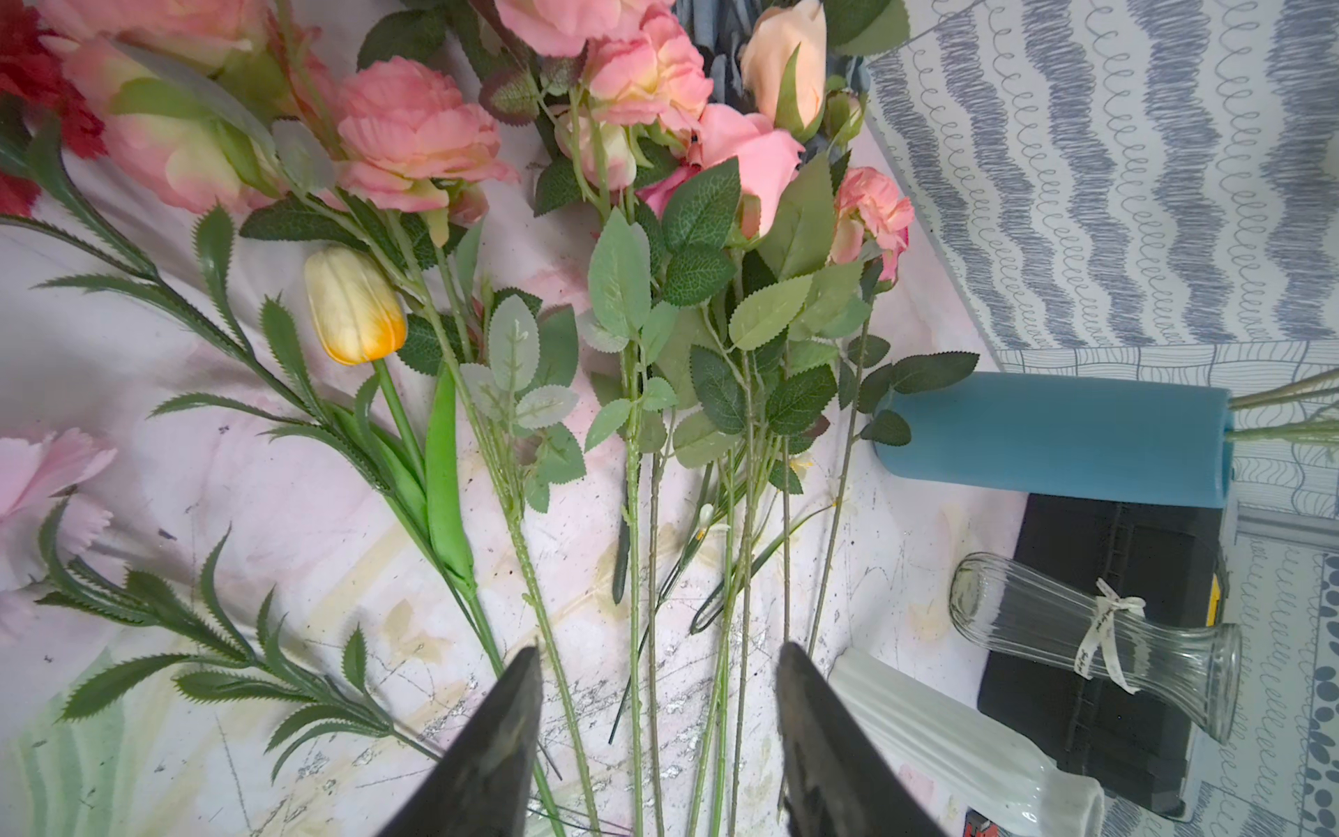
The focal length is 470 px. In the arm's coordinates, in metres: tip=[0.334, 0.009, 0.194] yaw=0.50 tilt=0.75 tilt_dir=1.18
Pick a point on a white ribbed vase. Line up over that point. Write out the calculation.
White ribbed vase: at (918, 725)
Where the gripper would land: (461, 512)
Error right in the picture ≈ 0.318 m
Error up in the picture ≈ -0.190 m
Picture right, in the arm's axes = (cos(yaw), sin(yaw)) = (cos(0.50), sin(0.50)) = (0.878, 0.479)
Picture up, in the arm's axes = (-sin(yaw), cos(yaw)) = (-0.479, 0.878)
Move = error right × picture right + error up × picture up = 0.318 × (0.878, 0.479) + (-0.190) × (-0.479, 0.878) = (0.370, -0.014) m
Goal = tip + move = (0.334, 0.009) + (0.370, -0.014) = (0.704, -0.005) m
Length of the move = √(0.370² + (-0.014)²) = 0.370 m
Lined up before moving (within 0.02 m)? 0.370 ≥ 0.02, so no
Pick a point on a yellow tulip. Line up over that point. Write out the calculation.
Yellow tulip: at (356, 303)
Where the gripper would land: (461, 512)
Error right in the picture ≈ -0.043 m
Error up in the picture ≈ 0.088 m
Picture right, in the arm's axes = (cos(yaw), sin(yaw)) = (cos(0.50), sin(0.50)) = (0.878, 0.479)
Picture up, in the arm's axes = (-sin(yaw), cos(yaw)) = (-0.479, 0.878)
Move = error right × picture right + error up × picture up = -0.043 × (0.878, 0.479) + 0.088 × (-0.479, 0.878) = (-0.080, 0.057) m
Goal = tip + move = (0.334, 0.009) + (-0.080, 0.057) = (0.254, 0.066) m
Length of the move = √((-0.080)² + 0.057²) = 0.098 m
Lined up before moving (within 0.02 m)? 0.098 ≥ 0.02, so no
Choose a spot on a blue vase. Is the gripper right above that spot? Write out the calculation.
Blue vase: at (1043, 434)
Where the gripper would land: (461, 512)
Error right in the picture ≈ 0.368 m
Error up in the picture ≈ 0.025 m
Picture right, in the arm's axes = (cos(yaw), sin(yaw)) = (cos(0.50), sin(0.50)) = (0.878, 0.479)
Picture up, in the arm's axes = (-sin(yaw), cos(yaw)) = (-0.479, 0.878)
Move = error right × picture right + error up × picture up = 0.368 × (0.878, 0.479) + 0.025 × (-0.479, 0.878) = (0.311, 0.198) m
Goal = tip + move = (0.334, 0.009) + (0.311, 0.198) = (0.645, 0.207) m
Length of the move = √(0.311² + 0.198²) = 0.369 m
Lined up (within 0.02 m)? 0.369 ≥ 0.02, so no
